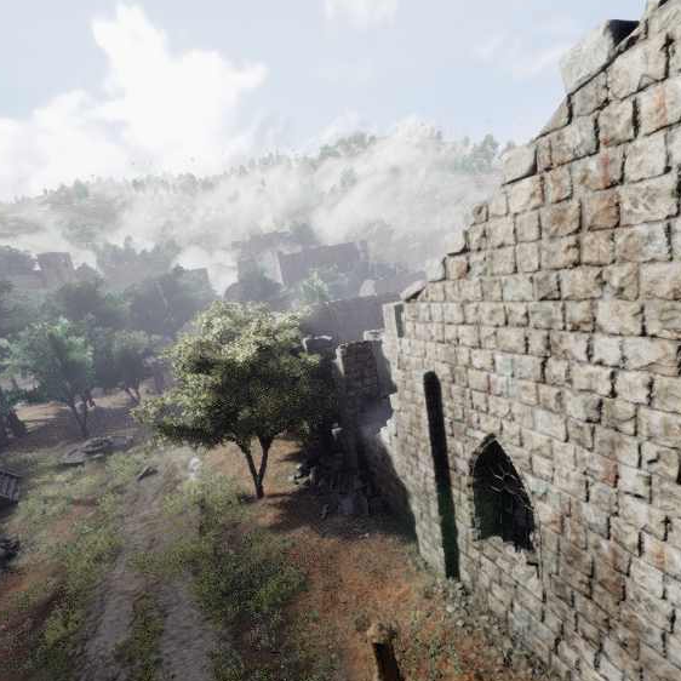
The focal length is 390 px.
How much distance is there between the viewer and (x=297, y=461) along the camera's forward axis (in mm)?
19575

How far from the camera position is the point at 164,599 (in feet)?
37.1

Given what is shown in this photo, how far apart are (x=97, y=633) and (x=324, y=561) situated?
6.57 metres

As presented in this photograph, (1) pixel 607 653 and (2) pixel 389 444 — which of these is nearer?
(1) pixel 607 653

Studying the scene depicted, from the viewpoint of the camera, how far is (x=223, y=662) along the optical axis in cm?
896

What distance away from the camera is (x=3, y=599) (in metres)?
12.6

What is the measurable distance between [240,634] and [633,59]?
13384mm

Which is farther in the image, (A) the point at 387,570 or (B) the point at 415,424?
(A) the point at 387,570

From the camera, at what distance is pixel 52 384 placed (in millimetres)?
28084

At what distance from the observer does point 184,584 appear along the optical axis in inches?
462

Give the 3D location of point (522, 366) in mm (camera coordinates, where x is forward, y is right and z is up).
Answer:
(6966, 3274, -489)

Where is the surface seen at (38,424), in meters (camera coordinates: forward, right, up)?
(34.64, -27.41, -7.73)

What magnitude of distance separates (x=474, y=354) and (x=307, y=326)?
22.0m

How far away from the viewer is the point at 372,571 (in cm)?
1114

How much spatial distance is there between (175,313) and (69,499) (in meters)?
39.2

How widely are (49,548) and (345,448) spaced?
12.7 m

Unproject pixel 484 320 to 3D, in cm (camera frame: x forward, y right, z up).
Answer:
(762, 281, 37)

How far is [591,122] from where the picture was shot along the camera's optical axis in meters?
5.09

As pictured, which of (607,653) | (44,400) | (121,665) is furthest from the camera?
(44,400)

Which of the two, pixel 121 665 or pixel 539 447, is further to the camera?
pixel 121 665

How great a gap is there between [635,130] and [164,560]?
1595 centimetres

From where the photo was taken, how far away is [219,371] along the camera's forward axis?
1384 cm

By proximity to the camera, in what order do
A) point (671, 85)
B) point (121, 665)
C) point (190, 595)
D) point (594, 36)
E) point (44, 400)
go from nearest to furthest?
point (671, 85)
point (594, 36)
point (121, 665)
point (190, 595)
point (44, 400)
